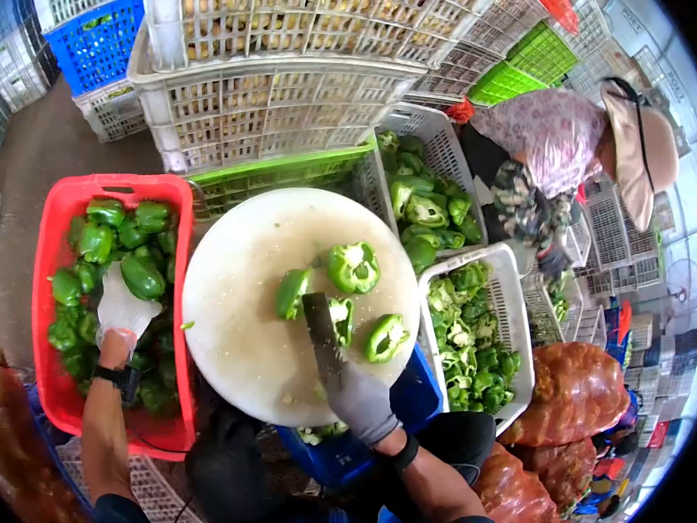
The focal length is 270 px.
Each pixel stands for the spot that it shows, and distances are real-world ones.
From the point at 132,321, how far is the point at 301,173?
53.9cm

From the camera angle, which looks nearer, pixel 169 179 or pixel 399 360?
pixel 169 179

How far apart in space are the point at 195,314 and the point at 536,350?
1163 millimetres

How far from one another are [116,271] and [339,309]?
16.70 inches

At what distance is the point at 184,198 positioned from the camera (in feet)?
1.444

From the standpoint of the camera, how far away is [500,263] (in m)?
0.786

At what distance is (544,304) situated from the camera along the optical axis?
2.804 feet

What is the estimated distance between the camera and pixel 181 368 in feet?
1.276

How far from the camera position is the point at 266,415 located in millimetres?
414

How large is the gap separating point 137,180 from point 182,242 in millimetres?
185

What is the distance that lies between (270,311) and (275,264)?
88 mm

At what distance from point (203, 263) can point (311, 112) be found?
13.76 inches

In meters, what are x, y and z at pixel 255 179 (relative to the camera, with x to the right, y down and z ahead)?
(-0.228, -0.202, 0.611)

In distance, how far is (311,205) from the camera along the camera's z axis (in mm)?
541

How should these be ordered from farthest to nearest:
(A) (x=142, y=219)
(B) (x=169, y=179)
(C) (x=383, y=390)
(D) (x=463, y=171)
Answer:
(D) (x=463, y=171)
(A) (x=142, y=219)
(B) (x=169, y=179)
(C) (x=383, y=390)

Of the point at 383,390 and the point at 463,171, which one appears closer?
the point at 383,390

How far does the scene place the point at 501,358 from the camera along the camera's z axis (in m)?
0.795

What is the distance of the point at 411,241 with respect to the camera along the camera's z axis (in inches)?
24.34

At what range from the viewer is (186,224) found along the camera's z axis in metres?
0.437

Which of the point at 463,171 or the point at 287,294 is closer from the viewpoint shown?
the point at 287,294

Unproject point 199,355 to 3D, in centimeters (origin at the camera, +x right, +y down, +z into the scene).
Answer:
(-25.5, 17.0, 39.6)

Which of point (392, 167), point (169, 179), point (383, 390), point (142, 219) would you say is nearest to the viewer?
point (383, 390)

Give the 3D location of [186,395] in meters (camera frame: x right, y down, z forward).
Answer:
(-0.288, 0.253, 0.379)
